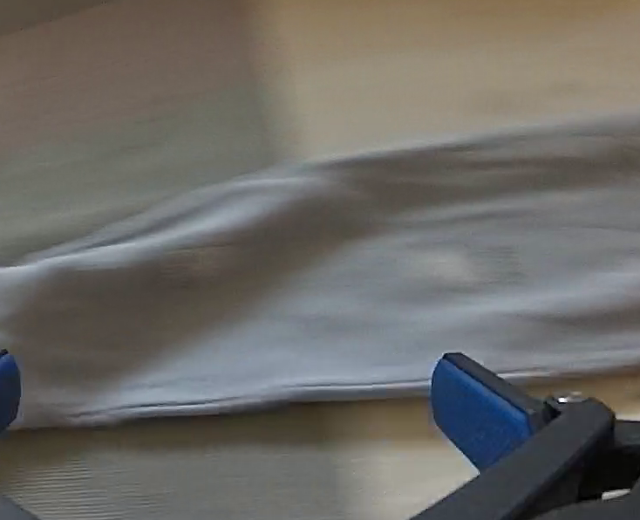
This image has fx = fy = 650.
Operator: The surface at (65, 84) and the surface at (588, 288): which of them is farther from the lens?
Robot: surface at (65, 84)
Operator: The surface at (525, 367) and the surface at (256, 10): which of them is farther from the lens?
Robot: surface at (256, 10)
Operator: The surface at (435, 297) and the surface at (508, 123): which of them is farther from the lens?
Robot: surface at (508, 123)
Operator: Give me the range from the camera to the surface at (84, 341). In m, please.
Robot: 0.232
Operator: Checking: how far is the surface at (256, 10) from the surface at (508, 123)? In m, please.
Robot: 0.161
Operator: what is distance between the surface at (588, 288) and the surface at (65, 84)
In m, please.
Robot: 0.287
